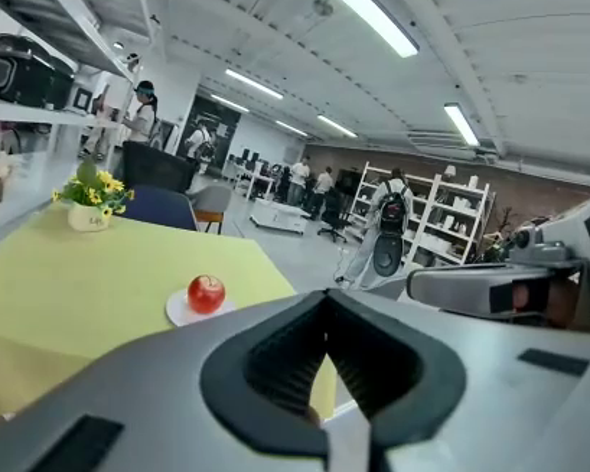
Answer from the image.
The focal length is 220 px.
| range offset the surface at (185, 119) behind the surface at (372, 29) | 3.17 m. |
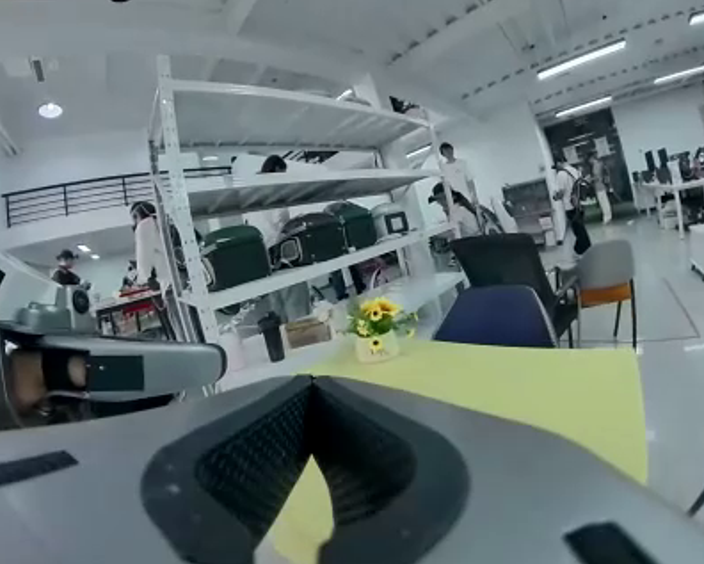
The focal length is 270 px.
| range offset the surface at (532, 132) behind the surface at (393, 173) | 2.81 m. |
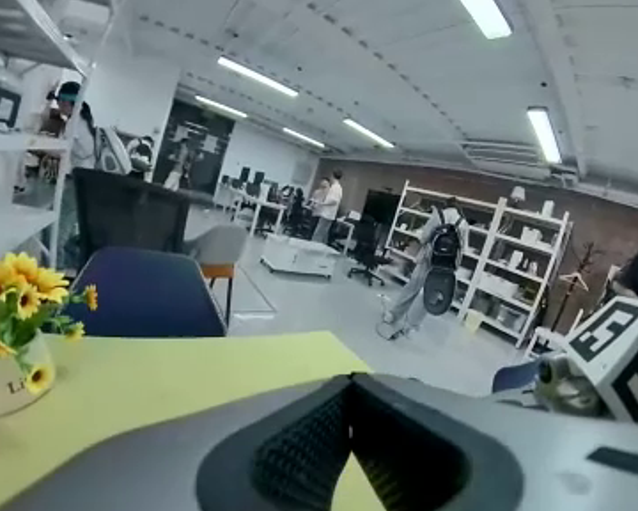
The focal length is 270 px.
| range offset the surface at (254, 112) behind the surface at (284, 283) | 1.62 m. |
